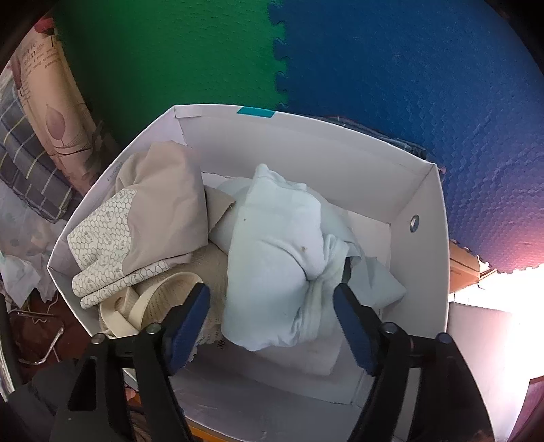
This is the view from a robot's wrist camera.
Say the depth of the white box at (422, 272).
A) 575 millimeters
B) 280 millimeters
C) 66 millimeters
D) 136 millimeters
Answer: D)
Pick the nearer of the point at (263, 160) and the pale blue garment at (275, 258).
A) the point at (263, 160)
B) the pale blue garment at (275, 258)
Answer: B)
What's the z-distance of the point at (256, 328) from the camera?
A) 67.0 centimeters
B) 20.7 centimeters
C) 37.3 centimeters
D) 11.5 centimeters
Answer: D)
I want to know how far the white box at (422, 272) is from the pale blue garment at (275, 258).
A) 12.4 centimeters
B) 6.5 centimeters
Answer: A)
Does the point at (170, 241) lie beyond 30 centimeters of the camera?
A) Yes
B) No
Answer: B)
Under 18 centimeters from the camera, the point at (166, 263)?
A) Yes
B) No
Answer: A)
